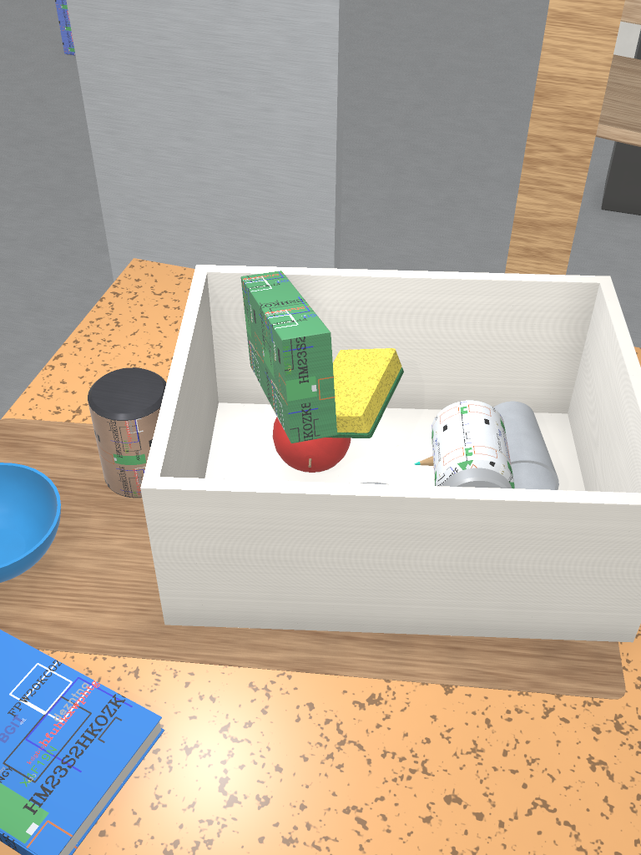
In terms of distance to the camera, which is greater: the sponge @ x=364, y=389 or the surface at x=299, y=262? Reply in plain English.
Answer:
It's the surface at x=299, y=262.
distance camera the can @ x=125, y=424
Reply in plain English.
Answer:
About 0.848 m.
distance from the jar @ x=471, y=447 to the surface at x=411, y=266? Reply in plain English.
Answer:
I'd say 1.775 m.
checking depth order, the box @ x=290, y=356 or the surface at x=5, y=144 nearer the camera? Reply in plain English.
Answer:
The box @ x=290, y=356 is closer to the camera.
